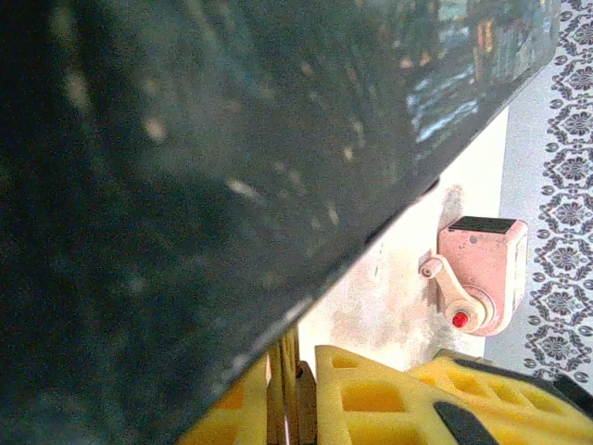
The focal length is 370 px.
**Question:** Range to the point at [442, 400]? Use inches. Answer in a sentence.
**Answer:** The estimated depth of the point at [442, 400] from the camera is 2.5 inches.

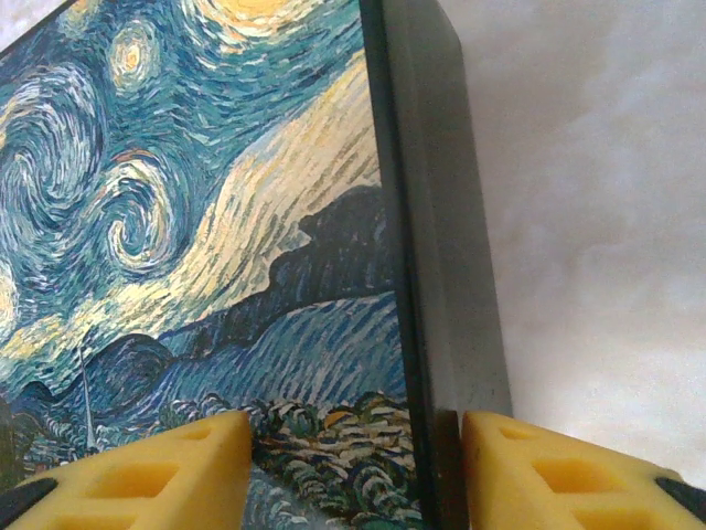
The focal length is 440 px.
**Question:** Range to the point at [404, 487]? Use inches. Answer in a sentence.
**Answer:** The estimated depth of the point at [404, 487] from the camera is 3.1 inches.

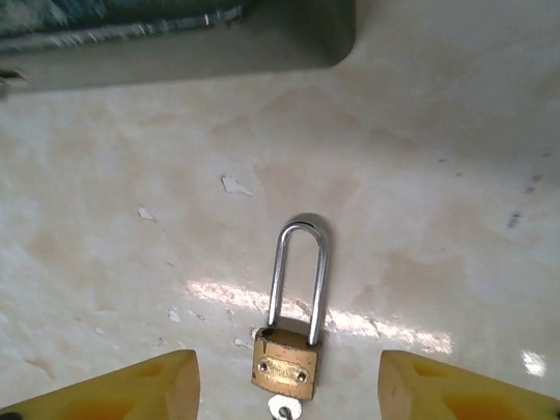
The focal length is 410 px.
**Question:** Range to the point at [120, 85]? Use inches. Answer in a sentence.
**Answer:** The estimated depth of the point at [120, 85] from the camera is 7.7 inches.

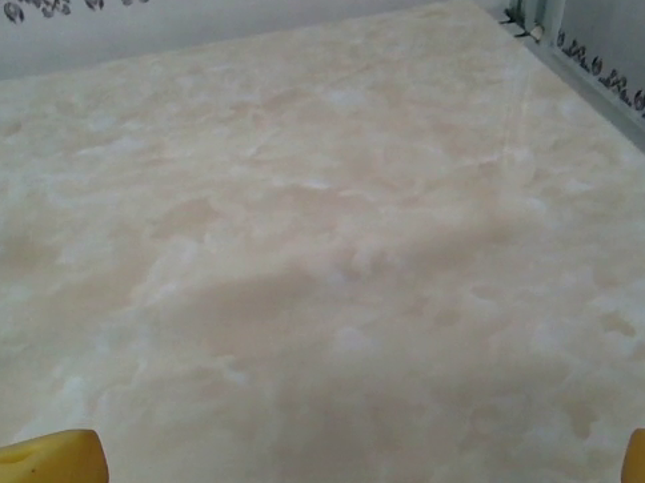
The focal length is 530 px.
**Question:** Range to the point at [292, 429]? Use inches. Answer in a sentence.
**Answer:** The estimated depth of the point at [292, 429] from the camera is 7.6 inches.

